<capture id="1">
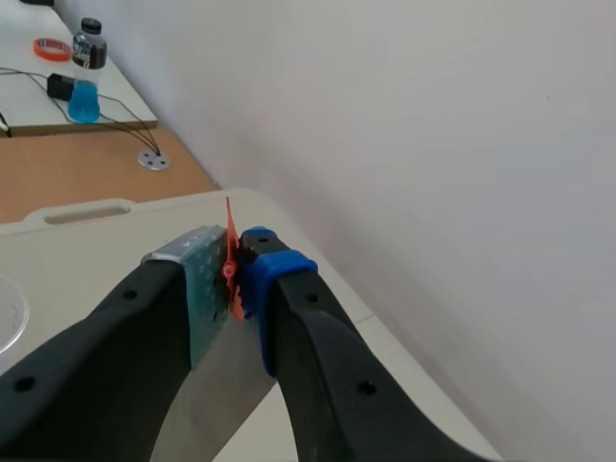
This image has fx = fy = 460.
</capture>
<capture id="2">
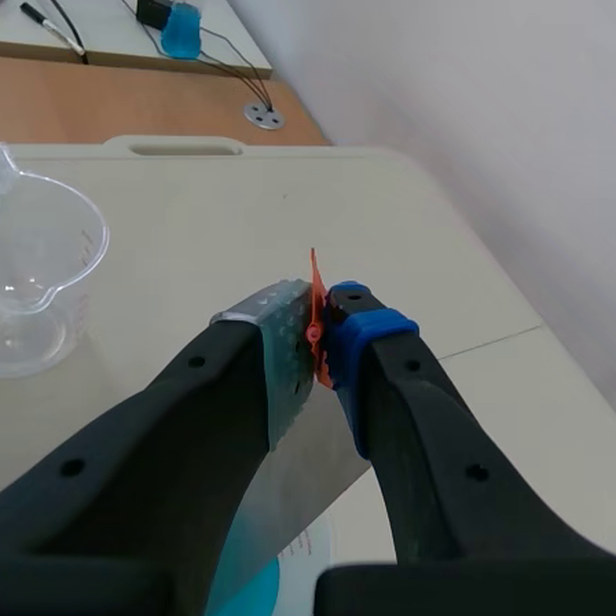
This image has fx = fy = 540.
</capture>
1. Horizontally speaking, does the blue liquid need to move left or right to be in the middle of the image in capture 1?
right
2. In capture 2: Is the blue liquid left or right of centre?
left
